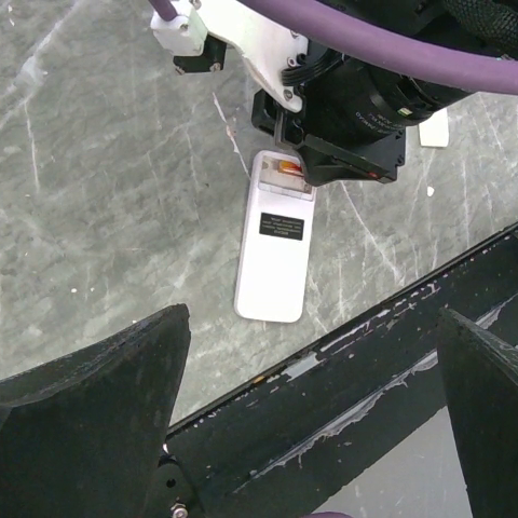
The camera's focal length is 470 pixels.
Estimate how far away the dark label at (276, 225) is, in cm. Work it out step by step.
Actual span ≈ 3.4 cm
Edge pixels: (261, 223), (302, 230)
Apparent span = sqrt((302 - 261)^2 + (230 - 223)^2) = 42 px
Depth = focal length * actual span / apparent span = 470 * 3.4 / 42 = 38.0 cm
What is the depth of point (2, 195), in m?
0.30
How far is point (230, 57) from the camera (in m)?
0.37
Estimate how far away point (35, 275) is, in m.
0.30
